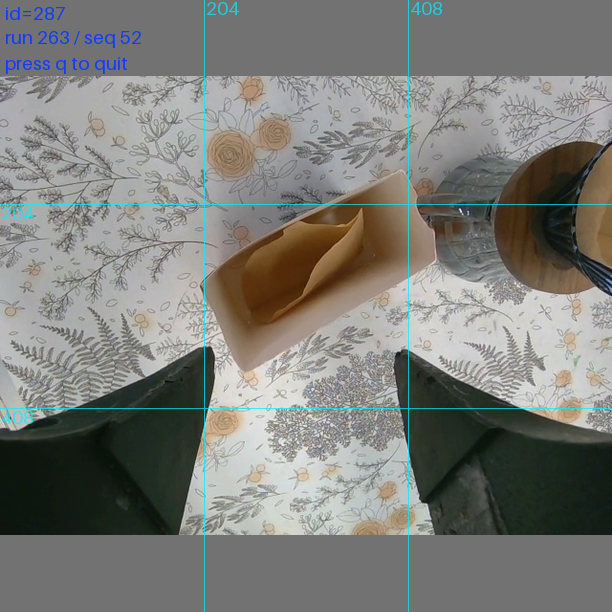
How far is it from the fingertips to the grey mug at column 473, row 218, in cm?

About 18.9 centimetres.

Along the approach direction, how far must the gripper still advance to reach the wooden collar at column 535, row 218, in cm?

About 12.2 centimetres.

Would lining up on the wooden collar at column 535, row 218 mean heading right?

Yes.

